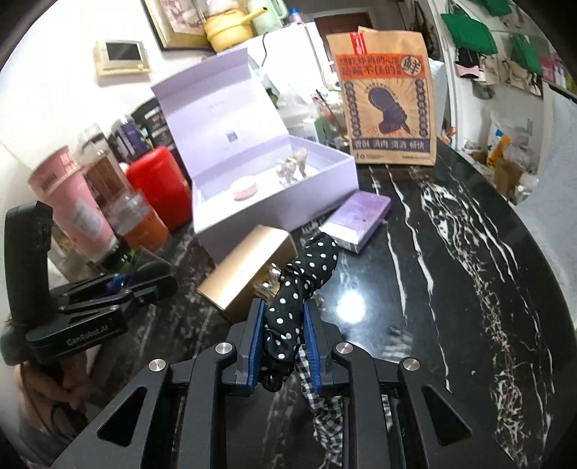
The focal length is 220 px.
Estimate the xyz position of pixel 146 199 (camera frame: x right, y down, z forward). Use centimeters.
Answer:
(-24.7, -8.4, 33.9)

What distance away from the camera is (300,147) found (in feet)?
1.322

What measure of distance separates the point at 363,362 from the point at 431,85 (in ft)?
1.218

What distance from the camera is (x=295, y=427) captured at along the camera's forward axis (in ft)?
0.401

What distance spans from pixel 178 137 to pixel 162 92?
0.406 ft

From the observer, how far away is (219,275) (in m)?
0.209

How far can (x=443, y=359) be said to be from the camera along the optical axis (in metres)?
0.120

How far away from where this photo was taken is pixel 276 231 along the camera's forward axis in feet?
0.755

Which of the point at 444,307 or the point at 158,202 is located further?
the point at 158,202

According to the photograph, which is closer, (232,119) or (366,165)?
(366,165)

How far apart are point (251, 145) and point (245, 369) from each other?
43.1 centimetres

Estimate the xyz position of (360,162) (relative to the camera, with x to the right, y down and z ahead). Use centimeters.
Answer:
(13.4, -14.8, 35.7)

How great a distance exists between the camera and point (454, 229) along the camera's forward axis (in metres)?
0.201

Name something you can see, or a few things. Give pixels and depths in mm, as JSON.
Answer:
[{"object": "gold box", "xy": [249, 267], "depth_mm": 205}, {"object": "polka-dot fabric scrunchie", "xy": [303, 278], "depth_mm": 130}]

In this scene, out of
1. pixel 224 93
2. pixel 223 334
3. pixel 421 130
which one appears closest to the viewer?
pixel 223 334

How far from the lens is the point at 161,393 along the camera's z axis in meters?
0.050

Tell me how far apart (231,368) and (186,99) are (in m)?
0.513

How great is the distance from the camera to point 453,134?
132.9 centimetres
